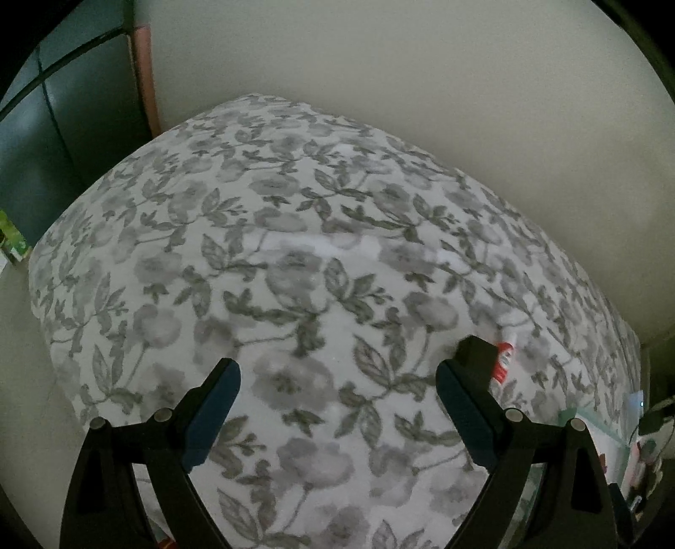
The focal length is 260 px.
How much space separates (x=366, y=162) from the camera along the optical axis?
392 mm

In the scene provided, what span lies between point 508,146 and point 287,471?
587mm

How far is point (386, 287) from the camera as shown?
279 millimetres

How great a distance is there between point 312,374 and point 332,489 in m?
0.110

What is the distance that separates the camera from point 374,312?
26.3cm

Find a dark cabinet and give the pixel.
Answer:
(50,139)

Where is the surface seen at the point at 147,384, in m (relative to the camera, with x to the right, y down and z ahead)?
(-0.186, 0.092, 0.194)

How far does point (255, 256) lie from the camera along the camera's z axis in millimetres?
277

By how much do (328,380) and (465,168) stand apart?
1.559 ft

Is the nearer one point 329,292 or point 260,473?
point 260,473

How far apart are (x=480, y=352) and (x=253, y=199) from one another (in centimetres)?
32.8

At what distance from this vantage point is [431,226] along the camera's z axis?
1.099ft

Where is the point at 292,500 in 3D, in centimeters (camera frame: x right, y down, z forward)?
(-3.8, 18.0, 16.6)

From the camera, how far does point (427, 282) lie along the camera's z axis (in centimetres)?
28.7

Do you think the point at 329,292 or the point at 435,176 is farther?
the point at 435,176

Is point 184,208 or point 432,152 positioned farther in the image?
point 432,152

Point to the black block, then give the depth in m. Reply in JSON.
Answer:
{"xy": [475, 351], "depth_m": 0.225}

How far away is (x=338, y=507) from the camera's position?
0.167 m

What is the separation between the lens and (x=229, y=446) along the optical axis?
18.3cm
